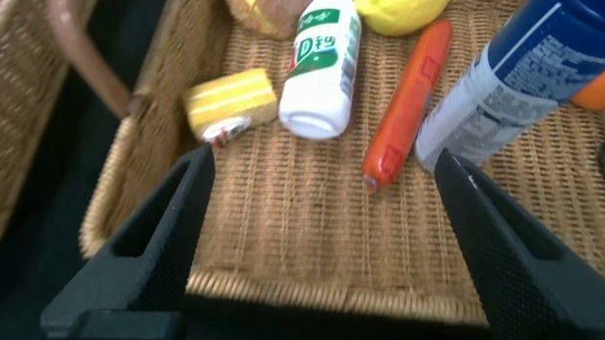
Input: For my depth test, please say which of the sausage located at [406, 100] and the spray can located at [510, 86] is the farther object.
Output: the sausage
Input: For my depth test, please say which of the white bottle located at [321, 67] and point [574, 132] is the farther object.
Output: point [574, 132]
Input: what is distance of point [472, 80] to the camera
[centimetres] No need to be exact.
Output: approximately 18 centimetres
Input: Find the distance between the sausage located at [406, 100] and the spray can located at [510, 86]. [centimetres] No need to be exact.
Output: approximately 9 centimetres
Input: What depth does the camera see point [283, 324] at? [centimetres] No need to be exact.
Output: approximately 21 centimetres
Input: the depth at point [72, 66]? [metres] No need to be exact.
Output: approximately 0.27 metres
